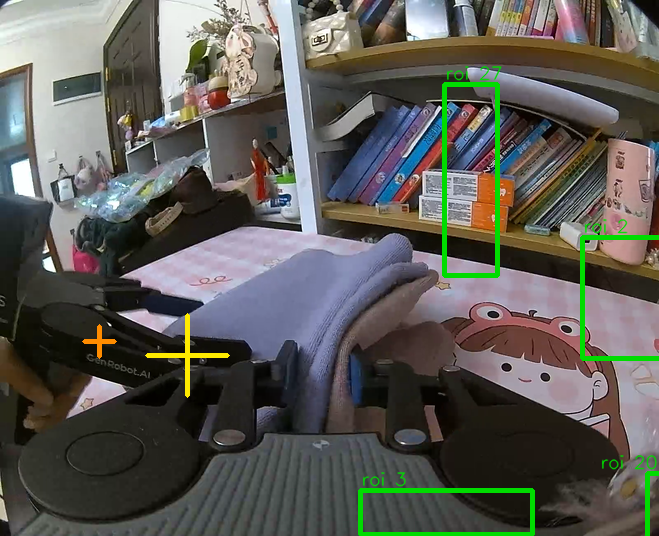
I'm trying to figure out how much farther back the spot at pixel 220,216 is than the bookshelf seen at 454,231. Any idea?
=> 9.2 inches
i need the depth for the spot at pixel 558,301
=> 10.9 inches
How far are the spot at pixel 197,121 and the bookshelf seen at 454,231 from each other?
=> 31.1 inches
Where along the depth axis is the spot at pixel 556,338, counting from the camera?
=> 8.9 inches
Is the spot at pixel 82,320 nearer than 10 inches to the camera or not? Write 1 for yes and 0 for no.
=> 1
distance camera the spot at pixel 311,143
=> 20.4 inches
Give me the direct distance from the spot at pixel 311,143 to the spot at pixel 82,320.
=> 19.1 inches
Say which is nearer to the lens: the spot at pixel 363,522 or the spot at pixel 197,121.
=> the spot at pixel 363,522
